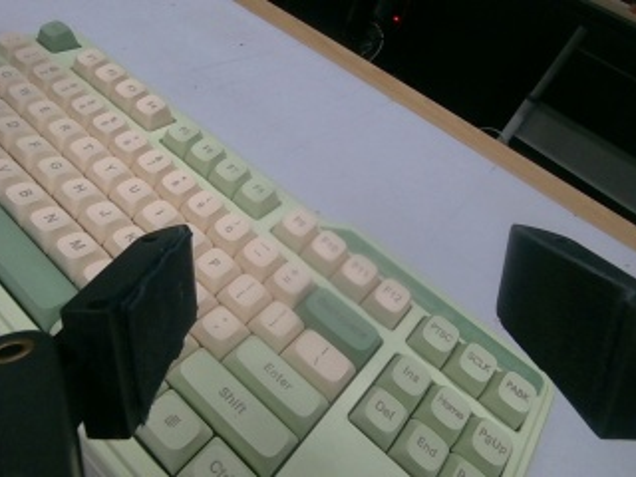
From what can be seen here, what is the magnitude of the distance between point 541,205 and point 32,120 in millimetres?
375

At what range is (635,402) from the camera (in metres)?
0.070

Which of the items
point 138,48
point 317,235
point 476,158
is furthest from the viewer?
point 476,158

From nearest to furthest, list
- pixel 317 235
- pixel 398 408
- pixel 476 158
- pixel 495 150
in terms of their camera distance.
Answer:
pixel 398 408 < pixel 317 235 < pixel 476 158 < pixel 495 150

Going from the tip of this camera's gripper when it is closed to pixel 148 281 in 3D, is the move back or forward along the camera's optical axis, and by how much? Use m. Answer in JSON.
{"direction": "back", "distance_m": 0.040}

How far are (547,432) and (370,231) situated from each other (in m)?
0.147

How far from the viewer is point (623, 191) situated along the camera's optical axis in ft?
4.775

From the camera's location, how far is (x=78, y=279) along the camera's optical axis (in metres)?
0.170

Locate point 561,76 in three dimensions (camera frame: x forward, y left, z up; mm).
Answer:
(1421, -801, 534)

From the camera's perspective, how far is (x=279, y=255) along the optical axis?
0.652 feet

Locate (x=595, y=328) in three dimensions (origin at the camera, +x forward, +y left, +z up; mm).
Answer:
(74, -47, -15)

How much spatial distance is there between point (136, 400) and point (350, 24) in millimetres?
1931

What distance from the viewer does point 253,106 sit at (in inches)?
13.77

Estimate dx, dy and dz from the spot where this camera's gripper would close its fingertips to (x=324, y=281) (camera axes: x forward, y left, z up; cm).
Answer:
(9.0, 0.4, -1.4)

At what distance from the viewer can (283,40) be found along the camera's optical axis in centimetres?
45.4

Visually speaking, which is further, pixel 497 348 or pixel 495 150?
pixel 495 150

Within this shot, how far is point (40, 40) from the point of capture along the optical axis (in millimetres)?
270

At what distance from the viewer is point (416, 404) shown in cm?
17.3

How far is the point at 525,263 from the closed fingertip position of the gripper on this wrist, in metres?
0.042

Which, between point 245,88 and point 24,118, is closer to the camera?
point 24,118

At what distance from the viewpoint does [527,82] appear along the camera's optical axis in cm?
149.1

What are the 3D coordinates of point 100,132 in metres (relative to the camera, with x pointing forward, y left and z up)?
(0.225, 0.114, 0.056)

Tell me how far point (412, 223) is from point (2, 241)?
0.234 m

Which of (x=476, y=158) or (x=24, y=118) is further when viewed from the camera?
(x=476, y=158)

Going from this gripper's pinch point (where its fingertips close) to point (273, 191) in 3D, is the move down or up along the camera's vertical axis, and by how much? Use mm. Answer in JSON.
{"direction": "up", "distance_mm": 30}

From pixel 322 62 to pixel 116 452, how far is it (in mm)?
404

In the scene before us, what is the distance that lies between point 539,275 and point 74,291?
0.160 m
